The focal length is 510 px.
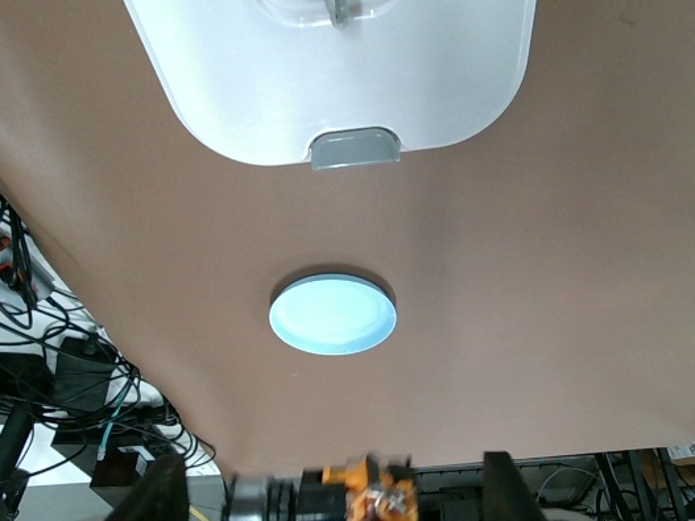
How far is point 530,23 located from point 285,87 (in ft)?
0.515

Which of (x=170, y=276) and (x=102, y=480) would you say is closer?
(x=170, y=276)

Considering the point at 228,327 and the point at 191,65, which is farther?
the point at 228,327

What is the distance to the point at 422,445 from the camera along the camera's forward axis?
3.791ft

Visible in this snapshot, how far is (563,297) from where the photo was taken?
2.462 ft

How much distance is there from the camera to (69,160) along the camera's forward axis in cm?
56.5

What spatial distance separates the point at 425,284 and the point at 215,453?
2.352ft

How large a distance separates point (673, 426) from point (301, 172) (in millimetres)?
1069

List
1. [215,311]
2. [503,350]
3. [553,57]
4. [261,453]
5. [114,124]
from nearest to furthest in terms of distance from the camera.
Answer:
[553,57], [114,124], [215,311], [503,350], [261,453]

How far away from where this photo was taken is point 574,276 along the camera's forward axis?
71.7 cm

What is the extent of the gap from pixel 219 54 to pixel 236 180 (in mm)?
271

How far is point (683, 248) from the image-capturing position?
2.209ft

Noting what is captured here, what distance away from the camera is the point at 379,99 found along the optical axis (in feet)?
1.120

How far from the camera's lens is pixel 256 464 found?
47.97 inches

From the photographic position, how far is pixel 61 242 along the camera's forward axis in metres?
0.657

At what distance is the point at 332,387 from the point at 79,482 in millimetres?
679

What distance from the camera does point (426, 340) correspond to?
0.835 m

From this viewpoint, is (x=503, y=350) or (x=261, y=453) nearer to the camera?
(x=503, y=350)

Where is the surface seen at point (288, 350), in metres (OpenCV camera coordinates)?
(-0.098, 0.149, 0.849)

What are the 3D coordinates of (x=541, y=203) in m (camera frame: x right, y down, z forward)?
(0.236, -0.069, 0.614)

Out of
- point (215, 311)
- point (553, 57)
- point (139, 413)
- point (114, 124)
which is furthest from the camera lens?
point (139, 413)

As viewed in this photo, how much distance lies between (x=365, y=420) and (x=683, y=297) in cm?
62.4

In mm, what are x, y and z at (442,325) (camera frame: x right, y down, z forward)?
(150, 103, 800)
